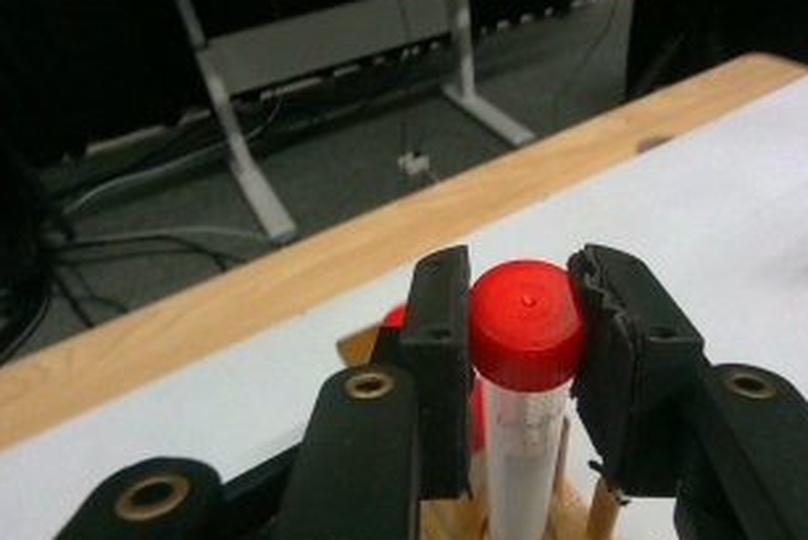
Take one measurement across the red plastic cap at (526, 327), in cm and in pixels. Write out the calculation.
Actual size ≈ 2.0 cm
Edges: (526, 262), (526, 391)
Size in pixels = 391 − 262 = 129 px
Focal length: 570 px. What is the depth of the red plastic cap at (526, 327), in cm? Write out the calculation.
Depth = focal length × actual size ÷ size in pixels = 570 × 2.0 ÷ 129 = 8.8 cm
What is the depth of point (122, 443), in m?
0.30
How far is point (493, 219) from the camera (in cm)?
45.9
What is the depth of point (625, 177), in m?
0.46
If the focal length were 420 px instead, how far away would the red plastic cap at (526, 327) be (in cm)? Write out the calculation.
Depth = focal length × actual size ÷ size in pixels = 420 × 2.0 ÷ 129 = 6.5 cm
